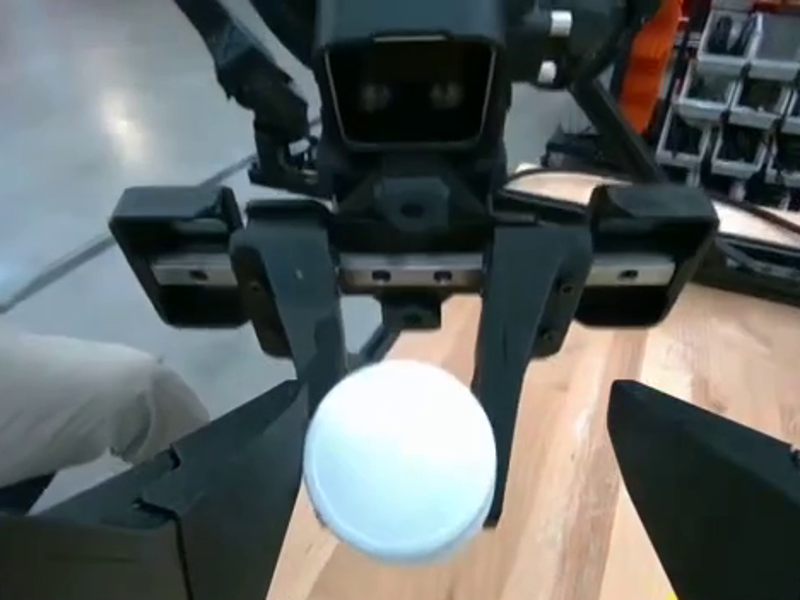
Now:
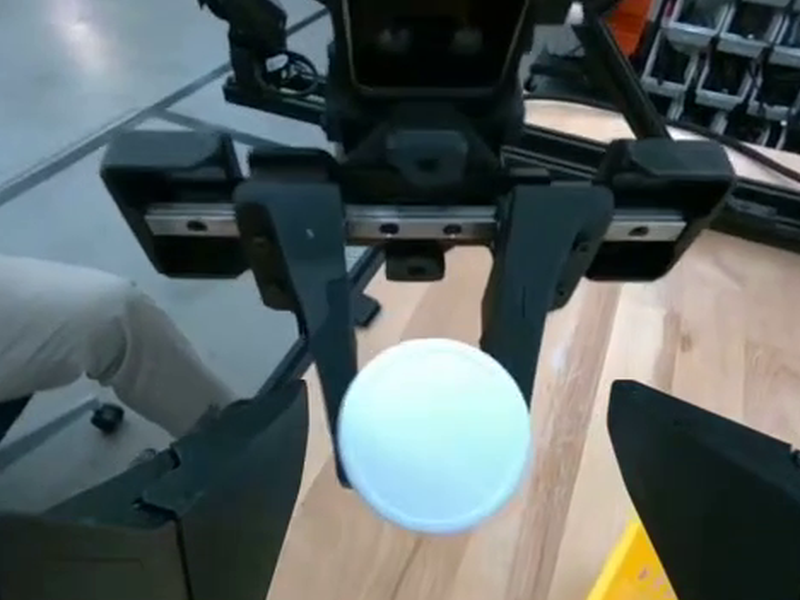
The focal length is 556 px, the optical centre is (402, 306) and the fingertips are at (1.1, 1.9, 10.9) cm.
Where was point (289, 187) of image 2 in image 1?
[281, 232]
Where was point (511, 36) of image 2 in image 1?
[485, 88]
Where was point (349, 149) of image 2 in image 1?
[341, 200]
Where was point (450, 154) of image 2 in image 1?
[432, 199]
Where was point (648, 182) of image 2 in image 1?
[633, 225]
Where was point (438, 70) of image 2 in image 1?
[422, 125]
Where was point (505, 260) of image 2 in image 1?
[488, 300]
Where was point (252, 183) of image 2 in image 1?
[247, 230]
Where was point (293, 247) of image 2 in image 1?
[284, 289]
